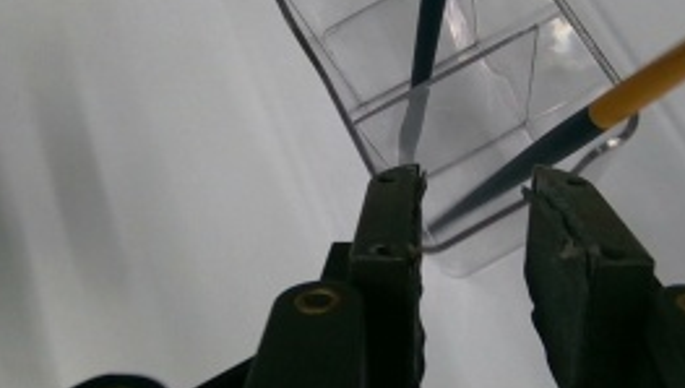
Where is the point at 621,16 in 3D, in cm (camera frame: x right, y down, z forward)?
(11.8, -7.5, 22.4)

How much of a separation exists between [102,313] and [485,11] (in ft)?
0.651

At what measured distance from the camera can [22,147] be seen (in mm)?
284

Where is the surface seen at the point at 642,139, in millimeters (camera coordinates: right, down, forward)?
(119, -22, 210)

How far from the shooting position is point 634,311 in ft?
0.228

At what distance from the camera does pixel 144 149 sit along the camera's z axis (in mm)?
267

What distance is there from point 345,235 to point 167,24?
0.137 meters

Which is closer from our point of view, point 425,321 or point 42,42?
point 425,321

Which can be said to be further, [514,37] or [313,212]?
[313,212]

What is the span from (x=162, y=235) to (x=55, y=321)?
0.189ft

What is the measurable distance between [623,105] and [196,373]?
7.55 inches

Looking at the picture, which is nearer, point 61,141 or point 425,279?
point 425,279

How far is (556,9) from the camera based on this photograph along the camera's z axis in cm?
13.0

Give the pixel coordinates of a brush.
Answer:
[629,92]

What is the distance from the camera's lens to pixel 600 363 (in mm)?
72

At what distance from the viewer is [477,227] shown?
0.442 feet

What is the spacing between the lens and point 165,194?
25.9 centimetres

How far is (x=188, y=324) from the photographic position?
24.2 centimetres
